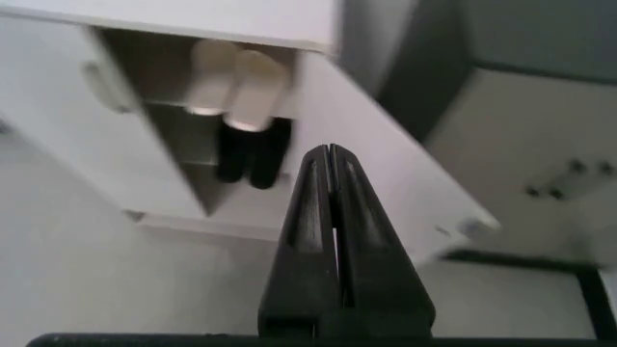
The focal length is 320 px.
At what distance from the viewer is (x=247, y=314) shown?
2.931ft

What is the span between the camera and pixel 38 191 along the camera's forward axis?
1.003 metres

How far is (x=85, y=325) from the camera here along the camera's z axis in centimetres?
87.7

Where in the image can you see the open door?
[387,165]

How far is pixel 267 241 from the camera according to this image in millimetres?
994

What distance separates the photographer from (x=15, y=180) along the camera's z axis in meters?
1.015

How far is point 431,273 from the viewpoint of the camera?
1116 mm

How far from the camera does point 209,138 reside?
0.739 m

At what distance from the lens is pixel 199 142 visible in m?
0.737
